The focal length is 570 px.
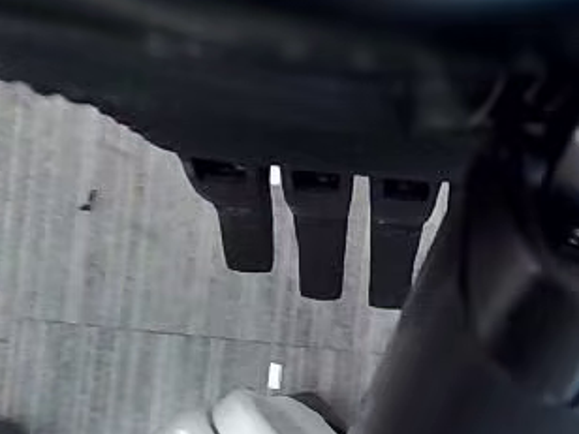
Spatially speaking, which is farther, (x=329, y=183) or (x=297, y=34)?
(x=329, y=183)

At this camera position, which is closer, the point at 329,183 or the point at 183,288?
the point at 329,183

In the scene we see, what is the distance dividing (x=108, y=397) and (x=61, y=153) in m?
0.236

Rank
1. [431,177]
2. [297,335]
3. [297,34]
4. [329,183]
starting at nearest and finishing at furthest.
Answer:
[297,34] → [431,177] → [329,183] → [297,335]

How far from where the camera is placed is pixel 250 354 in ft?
1.913

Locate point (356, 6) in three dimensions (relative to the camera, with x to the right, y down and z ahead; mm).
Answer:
(6, -17, 50)

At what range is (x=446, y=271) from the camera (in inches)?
2.28

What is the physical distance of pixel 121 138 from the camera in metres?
0.623

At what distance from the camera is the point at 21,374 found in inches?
23.12

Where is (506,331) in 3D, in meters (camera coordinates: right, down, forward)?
(0.020, 0.011, 0.050)

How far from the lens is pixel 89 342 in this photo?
59.0 centimetres

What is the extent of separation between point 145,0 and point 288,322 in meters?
0.546

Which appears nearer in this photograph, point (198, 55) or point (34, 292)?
point (198, 55)

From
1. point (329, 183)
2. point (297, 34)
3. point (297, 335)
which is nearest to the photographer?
point (297, 34)

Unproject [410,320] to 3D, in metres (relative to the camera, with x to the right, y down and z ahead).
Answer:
(0.013, 0.012, 0.063)

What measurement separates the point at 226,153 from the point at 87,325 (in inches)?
21.72

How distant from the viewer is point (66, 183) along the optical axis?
615 millimetres

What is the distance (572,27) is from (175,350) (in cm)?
57.5

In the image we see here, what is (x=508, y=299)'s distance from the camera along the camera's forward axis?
5.0 centimetres

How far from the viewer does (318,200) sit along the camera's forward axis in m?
0.126

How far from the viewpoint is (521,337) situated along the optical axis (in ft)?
0.161

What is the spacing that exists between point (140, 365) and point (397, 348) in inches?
21.95

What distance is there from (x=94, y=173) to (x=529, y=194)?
1.973ft
